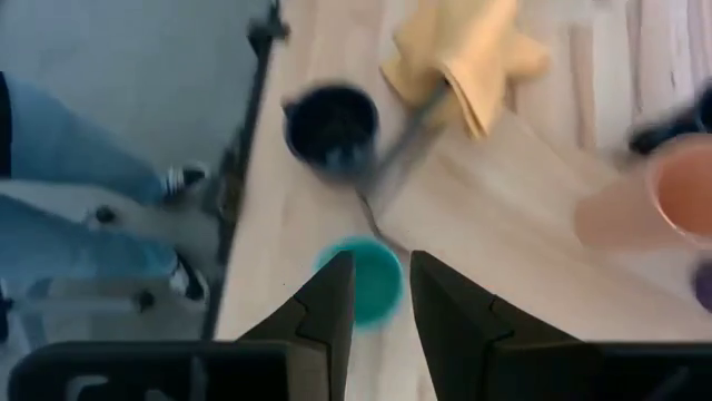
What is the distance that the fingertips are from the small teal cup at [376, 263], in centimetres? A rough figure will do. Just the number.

23

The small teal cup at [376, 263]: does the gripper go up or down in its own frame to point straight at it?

down

